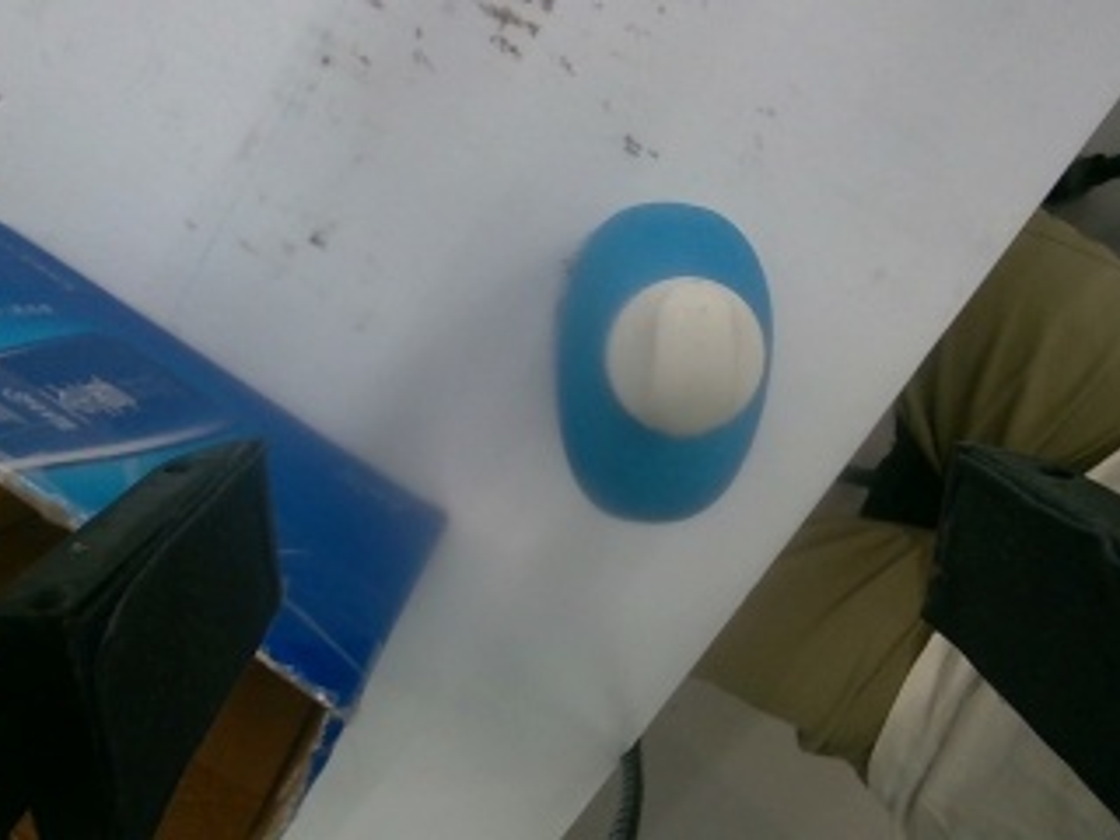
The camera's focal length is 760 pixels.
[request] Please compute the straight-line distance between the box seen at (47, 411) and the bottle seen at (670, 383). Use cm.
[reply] 18.6 cm
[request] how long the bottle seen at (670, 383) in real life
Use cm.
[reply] 7.8 cm
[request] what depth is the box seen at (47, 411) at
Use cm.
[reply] 22.4 cm
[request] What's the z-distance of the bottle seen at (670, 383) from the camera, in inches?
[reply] 6.0 in
